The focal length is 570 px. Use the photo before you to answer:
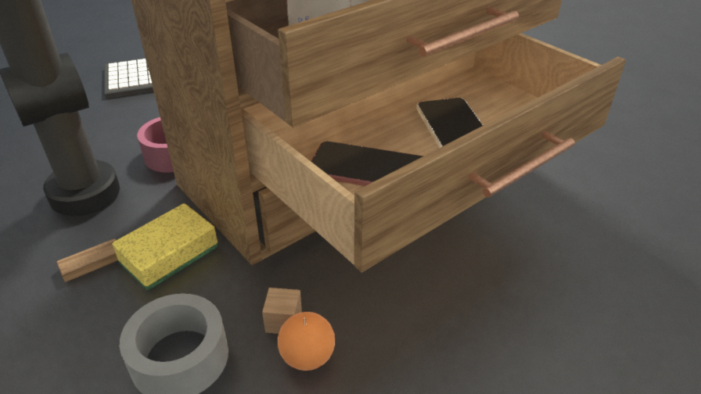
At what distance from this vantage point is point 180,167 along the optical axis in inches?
33.21

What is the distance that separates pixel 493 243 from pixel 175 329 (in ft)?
1.421

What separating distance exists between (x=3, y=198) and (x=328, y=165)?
0.536m

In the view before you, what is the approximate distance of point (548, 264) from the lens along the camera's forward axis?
764mm

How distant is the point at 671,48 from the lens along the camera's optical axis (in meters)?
1.272

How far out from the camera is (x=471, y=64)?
90.4 centimetres

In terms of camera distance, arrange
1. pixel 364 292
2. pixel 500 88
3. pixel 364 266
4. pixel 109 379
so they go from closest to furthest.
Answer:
pixel 364 266 < pixel 109 379 < pixel 364 292 < pixel 500 88

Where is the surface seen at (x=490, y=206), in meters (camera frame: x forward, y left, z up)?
(0.856, -0.209, -0.015)

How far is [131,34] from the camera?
1336 millimetres

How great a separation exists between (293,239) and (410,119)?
0.753 feet

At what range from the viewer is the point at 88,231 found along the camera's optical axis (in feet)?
2.677

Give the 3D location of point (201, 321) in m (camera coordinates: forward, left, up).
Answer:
(0.658, 0.172, -0.144)

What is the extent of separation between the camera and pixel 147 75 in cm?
114.8

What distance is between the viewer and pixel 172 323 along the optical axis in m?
0.668

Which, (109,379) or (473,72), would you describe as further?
(473,72)

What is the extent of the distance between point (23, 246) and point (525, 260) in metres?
0.690

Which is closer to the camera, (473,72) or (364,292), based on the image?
(364,292)

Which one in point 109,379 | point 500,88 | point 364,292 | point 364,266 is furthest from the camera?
point 500,88

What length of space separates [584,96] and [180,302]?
54.0 centimetres

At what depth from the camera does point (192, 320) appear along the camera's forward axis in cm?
66.6

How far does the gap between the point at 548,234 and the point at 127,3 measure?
122.3cm

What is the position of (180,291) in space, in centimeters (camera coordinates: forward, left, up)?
(72.8, 21.7, -12.1)

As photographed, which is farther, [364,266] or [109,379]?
[109,379]
